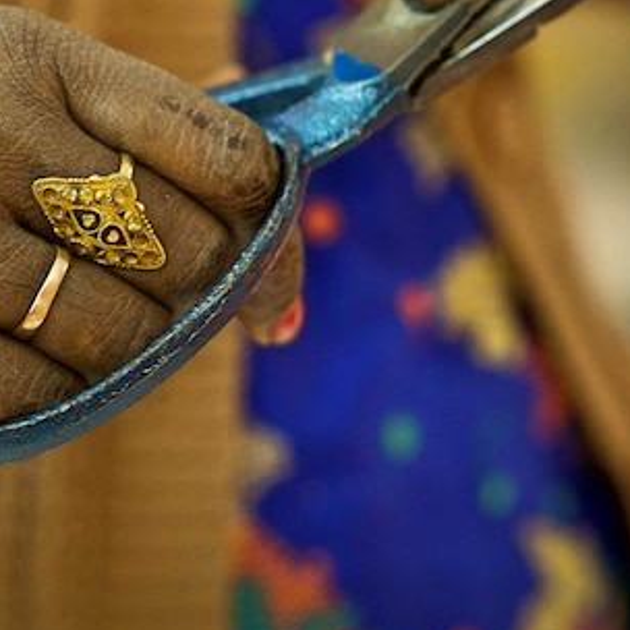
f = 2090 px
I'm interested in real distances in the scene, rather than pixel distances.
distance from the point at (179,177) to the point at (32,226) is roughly 0.03 m
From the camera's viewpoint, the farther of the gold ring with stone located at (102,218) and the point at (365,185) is the point at (365,185).
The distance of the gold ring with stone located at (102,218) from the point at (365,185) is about 0.19 m.
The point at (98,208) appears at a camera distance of 0.34 m.
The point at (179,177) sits 0.35 m from the camera.
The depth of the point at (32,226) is 0.35 m.
